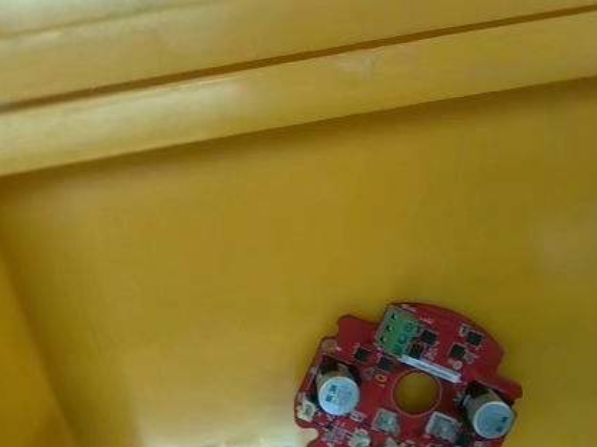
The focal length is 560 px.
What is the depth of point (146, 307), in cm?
22.4
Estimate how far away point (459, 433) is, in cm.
23.4
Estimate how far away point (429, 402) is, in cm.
23.7
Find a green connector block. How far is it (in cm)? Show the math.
Location: (396, 329)
Edges: (387, 353), (405, 313)
Apparent size = sqrt((405 - 387)**2 + (353 - 313)**2) = 44 px
Real size ~ 1.7 cm
Distance from the camera = focal length * real size / apparent size = 560 * 1.7 / 44 = 21.6 cm
